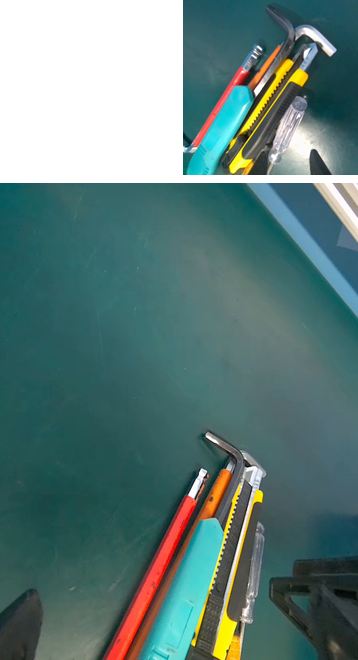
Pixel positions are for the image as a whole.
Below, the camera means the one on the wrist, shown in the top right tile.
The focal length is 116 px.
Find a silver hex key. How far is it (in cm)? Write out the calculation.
Position in the image: (316, 38)
Edges: (295, 29), (336, 48)
Size in pixels = sqrt((336 - 295)^2 + (48 - 29)^2) = 45 px
Physical size: about 4.1 cm
Depth = focal length * physical size / size in pixels = 116 * 4.1 / 45 = 10.6 cm
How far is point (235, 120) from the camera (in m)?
0.114
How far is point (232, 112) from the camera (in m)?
0.113
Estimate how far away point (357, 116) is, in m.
0.109
